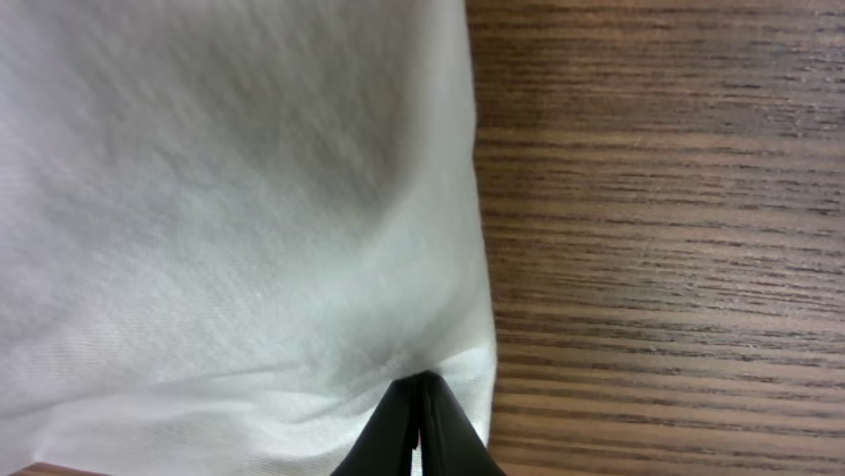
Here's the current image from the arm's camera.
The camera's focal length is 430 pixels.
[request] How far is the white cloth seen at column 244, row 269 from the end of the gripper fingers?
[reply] ~47 millimeters
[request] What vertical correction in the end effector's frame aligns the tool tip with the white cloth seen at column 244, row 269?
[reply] up: 26 millimeters
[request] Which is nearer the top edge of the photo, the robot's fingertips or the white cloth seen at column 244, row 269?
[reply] the white cloth seen at column 244, row 269
